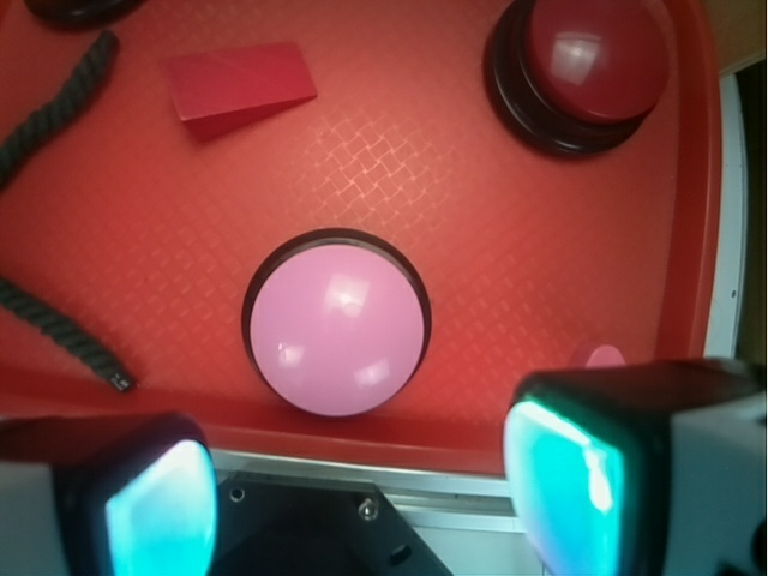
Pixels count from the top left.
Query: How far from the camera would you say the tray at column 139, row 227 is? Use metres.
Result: Approximately 0.187 meters.
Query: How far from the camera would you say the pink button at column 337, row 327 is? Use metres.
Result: Approximately 0.157 meters.
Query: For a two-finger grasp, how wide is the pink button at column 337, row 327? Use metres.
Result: Maybe 0.075 meters.
